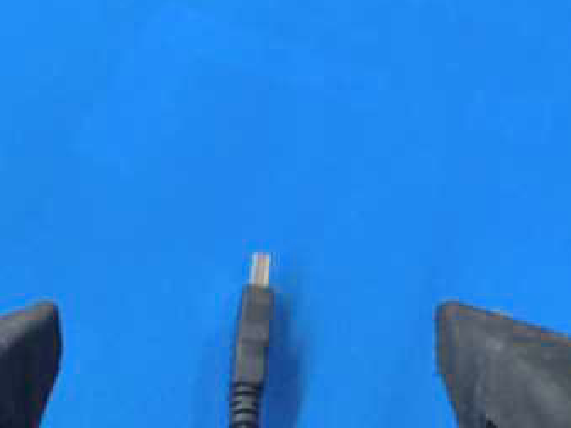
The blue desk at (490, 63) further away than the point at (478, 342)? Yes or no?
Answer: Yes
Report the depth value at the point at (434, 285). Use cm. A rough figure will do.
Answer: That's 28 cm.
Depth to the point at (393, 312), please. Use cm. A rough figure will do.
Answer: I'd estimate 28 cm.
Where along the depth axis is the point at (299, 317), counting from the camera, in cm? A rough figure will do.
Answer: Maybe 27 cm.
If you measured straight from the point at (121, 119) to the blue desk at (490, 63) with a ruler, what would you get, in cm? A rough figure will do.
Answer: About 12 cm.
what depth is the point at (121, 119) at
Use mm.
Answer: 304 mm or so.
